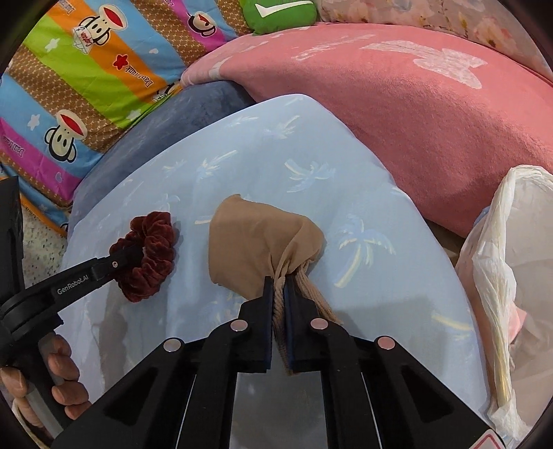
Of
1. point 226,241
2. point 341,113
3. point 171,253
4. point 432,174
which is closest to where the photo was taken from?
point 226,241

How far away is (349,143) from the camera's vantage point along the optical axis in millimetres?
191

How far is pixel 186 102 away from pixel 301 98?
17.86 inches

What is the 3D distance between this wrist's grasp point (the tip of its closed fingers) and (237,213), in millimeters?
57

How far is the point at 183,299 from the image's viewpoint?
15.4 cm

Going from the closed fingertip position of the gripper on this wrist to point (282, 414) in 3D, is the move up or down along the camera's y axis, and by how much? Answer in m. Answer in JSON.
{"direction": "down", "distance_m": 0.068}

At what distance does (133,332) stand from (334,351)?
0.188m

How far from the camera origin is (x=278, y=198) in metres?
0.178

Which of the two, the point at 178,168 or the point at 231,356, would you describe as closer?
the point at 231,356

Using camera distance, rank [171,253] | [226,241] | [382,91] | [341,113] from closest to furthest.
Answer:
[226,241]
[171,253]
[382,91]
[341,113]

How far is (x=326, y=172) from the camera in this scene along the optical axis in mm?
177

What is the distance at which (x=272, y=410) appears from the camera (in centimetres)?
9.3

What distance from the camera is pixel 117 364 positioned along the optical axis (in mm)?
137

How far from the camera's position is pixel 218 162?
0.240 m

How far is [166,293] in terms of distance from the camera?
0.163 meters

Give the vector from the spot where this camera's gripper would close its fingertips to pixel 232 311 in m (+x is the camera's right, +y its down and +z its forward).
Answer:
(-0.032, 0.017, 0.008)

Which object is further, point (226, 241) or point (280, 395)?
point (226, 241)

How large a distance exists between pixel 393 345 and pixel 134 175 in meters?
0.439

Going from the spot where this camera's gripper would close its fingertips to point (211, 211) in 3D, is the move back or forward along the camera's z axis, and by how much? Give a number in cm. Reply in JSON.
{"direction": "forward", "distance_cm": 6.7}

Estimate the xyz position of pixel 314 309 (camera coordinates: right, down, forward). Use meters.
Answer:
(0.016, 0.034, 0.089)

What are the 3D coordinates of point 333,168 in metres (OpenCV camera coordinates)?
(0.049, -0.056, 0.178)

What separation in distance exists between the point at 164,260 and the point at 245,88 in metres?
0.536

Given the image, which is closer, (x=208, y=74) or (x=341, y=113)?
(x=341, y=113)

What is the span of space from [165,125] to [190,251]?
506 millimetres

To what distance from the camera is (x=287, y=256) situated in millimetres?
117

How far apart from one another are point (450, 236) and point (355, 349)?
35.2 cm

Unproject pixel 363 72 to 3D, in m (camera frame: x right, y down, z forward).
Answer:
(0.118, -0.221, 0.216)
